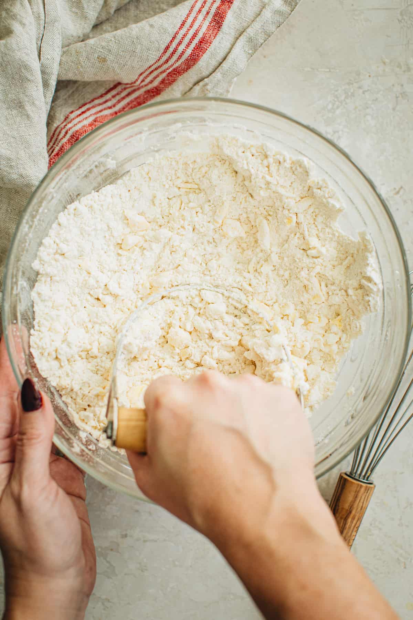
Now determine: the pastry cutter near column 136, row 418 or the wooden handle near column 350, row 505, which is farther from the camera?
wooden handle
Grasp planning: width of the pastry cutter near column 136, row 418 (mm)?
107
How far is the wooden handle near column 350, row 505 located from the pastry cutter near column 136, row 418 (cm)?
21.8
